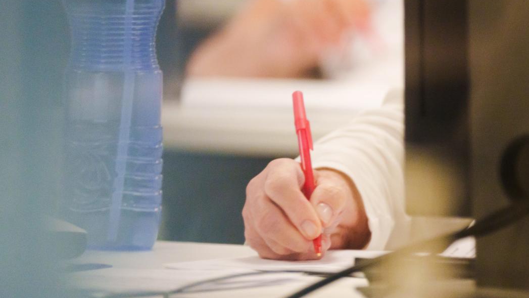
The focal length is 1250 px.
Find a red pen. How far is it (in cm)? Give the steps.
Pixel: (305, 151)
Endpoints: (297, 91), (318, 255)
Span in pixels = sqrt((318 - 297)^2 + (255 - 91)^2) = 165 px
True span ≈ 14.2 cm
Distance from the camera = focal length * true span / span in pixels = 1250 * 14.2 / 165 = 107.6 cm
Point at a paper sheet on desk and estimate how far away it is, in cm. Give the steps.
Pixel: (315, 264)
Endpoints: (166, 267), (473, 250)
Span in pixels = sqrt((473 - 166)^2 + (267 - 250)^2) = 307 px
True span ≈ 25.4 cm
Distance from the camera = focal length * true span / span in pixels = 1250 * 25.4 / 307 = 103.4 cm
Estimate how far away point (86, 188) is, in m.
1.142
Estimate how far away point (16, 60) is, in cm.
125.7
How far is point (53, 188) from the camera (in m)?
1.259
